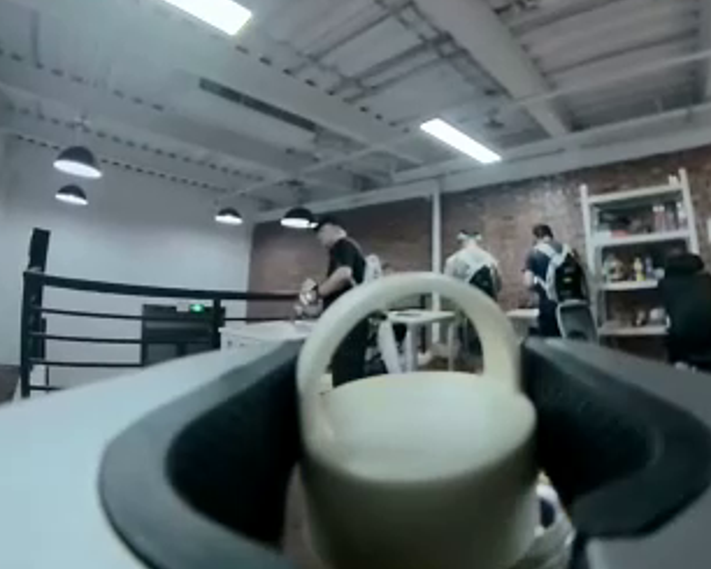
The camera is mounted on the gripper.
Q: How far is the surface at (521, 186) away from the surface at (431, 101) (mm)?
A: 1593 mm
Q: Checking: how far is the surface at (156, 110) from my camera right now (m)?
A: 3.586 m
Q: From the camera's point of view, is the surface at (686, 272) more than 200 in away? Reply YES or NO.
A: NO
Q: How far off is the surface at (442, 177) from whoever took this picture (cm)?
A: 454.2 cm
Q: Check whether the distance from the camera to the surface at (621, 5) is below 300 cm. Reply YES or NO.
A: YES
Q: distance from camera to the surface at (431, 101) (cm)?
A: 311.2 cm
